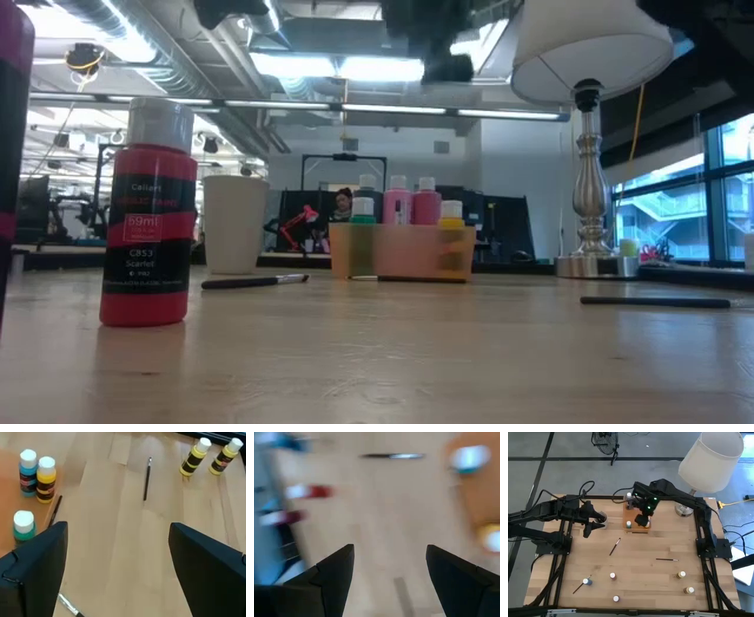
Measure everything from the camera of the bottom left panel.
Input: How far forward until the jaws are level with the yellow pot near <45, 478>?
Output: Around 12.1 in.
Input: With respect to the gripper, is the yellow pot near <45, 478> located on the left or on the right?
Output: Left.
